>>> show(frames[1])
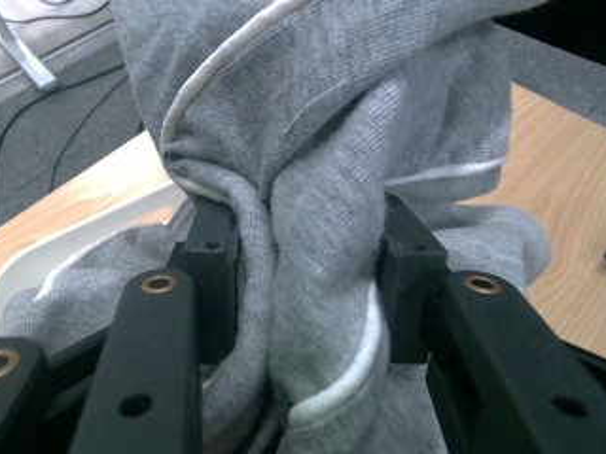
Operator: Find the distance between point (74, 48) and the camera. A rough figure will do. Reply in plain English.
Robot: As far as I can tell, point (74, 48) is 150 centimetres from the camera.
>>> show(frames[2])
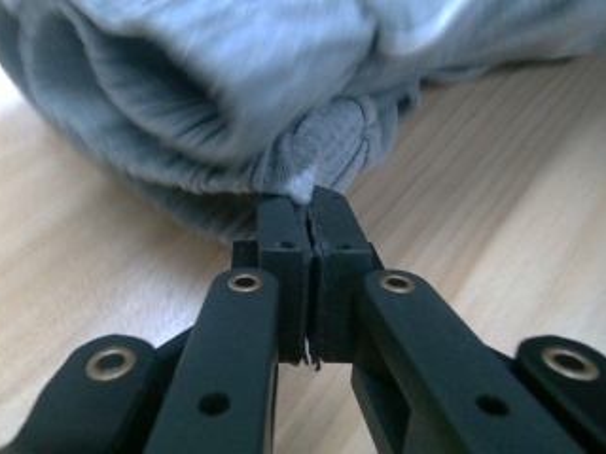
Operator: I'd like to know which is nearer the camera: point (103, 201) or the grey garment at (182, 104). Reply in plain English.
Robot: Weighing point (103, 201) against the grey garment at (182, 104) for camera distance, the nearer is the grey garment at (182, 104).
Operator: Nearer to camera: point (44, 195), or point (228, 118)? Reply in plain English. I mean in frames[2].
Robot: From the camera's viewpoint, the closer of point (44, 195) and point (228, 118) is point (228, 118).
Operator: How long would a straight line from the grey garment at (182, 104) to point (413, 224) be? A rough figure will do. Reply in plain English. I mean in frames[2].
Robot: Taking depth into account, the grey garment at (182, 104) and point (413, 224) are 10 centimetres apart.
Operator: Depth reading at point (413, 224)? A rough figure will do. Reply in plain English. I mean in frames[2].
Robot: The depth at point (413, 224) is 17 centimetres.
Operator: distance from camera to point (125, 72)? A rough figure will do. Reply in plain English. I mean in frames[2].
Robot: The estimated depth of point (125, 72) from the camera is 10 centimetres.
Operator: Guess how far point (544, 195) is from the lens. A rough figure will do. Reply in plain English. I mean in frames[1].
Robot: Looking through the camera, point (544, 195) is about 42 centimetres away.
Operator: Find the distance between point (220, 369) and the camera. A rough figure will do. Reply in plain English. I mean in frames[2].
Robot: The range from the camera to point (220, 369) is 6 centimetres.
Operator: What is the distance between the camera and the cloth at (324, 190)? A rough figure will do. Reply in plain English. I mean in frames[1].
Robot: In camera coordinates, the cloth at (324, 190) has a depth of 8 centimetres.
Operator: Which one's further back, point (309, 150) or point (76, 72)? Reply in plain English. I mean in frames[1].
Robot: Of the two, point (309, 150) and point (76, 72), the farther is point (76, 72).
